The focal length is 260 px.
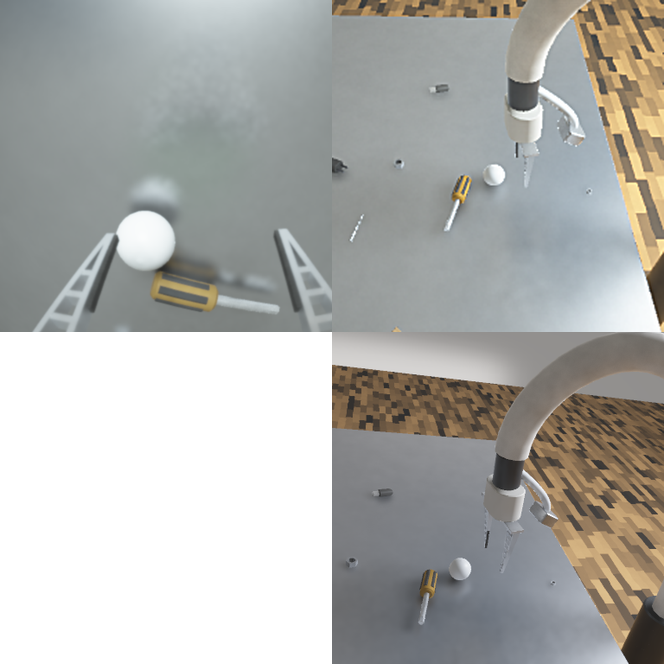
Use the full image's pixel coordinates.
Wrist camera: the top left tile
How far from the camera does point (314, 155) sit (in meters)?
0.156

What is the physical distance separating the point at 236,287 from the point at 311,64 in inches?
7.96

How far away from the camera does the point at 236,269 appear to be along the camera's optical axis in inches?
8.18

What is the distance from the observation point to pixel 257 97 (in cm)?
14.8

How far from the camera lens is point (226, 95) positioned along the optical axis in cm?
15.1

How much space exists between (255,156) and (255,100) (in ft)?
0.124

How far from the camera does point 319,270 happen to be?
0.199 m

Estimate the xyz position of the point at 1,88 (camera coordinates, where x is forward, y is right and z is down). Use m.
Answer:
(0.169, -0.133, -0.061)

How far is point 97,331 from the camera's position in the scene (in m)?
0.290

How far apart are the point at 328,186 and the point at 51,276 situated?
287 millimetres

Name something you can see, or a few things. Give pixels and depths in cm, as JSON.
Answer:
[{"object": "screwdriver", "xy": [199, 295], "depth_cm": 19.7}, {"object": "ball", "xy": [145, 241], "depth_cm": 15.8}]

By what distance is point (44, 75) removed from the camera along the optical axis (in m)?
0.161

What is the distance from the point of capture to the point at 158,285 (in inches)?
7.75

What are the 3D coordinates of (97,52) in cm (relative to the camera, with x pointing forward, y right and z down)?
(15.1, -4.6, -7.2)
